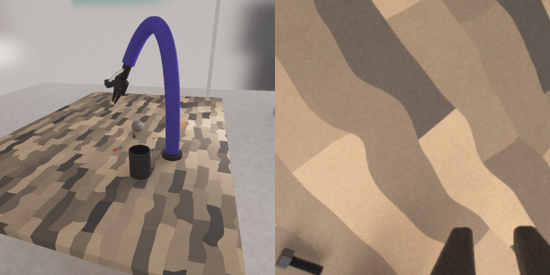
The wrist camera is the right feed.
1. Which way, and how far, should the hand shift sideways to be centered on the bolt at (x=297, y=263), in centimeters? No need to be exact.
12 centimeters to the left.
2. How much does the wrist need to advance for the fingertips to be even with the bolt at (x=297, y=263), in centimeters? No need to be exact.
~12 centimeters.
